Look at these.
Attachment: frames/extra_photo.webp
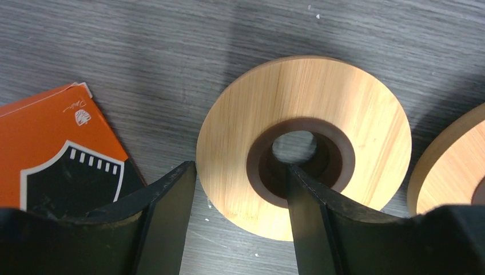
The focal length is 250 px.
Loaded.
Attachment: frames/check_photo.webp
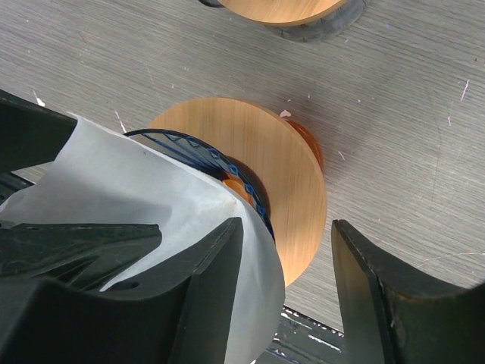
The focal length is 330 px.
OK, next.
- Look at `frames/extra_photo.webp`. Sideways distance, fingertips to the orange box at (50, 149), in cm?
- Compared with the fingertips, the orange box at (50, 149) sits off to the side by 9.2cm left.
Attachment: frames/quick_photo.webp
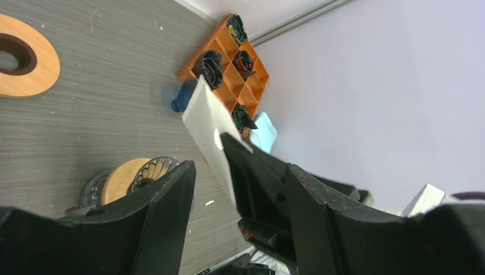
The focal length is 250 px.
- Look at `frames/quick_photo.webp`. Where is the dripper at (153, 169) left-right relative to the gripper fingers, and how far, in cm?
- In the left-right direction, the dripper at (153, 169) is displaced from the claw by 12.9cm left.
